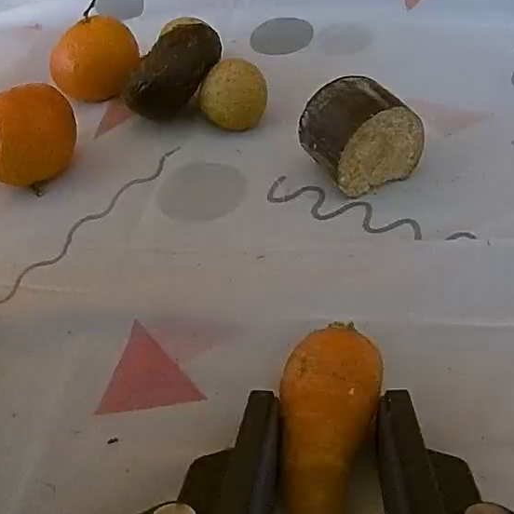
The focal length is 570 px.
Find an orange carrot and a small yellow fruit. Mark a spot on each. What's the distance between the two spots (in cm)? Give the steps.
Orange carrot: pixel (331, 372), depth ≈ 11.7 cm
Small yellow fruit: pixel (234, 91), depth ≈ 19.9 cm
Gap across the image ≈ 9.0 cm
Depth gap = 19.9 − 11.7 = 8.2 cm
Distance = √(gap across the image² + depth gap²) = √(9.0² + 8.2²) = 12.2 cm
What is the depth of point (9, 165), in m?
0.175
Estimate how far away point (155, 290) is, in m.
0.155
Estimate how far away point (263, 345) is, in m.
0.141
